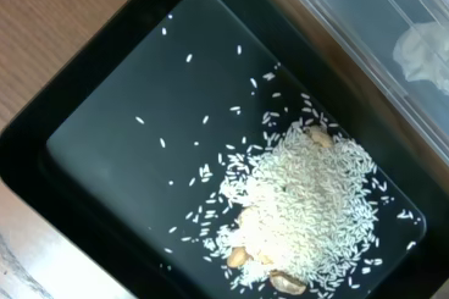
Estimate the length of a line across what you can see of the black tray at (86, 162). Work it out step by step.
Real size ≈ 20.2 cm
Edge pixels: (137, 296), (342, 83)
Size in the image = √((342 - 137)² + (296 - 83)²) = 296 px
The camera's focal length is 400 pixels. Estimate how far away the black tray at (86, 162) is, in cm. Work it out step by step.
Distance = focal length · real size / size in the image = 400 · 20.2 / 296 = 27.3 cm
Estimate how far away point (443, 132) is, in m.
0.294
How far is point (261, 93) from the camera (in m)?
0.280
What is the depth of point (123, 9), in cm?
22.6
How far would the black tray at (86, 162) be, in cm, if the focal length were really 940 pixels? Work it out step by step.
Distance = focal length · real size / size in the image = 940 · 20.2 / 296 = 64.1 cm
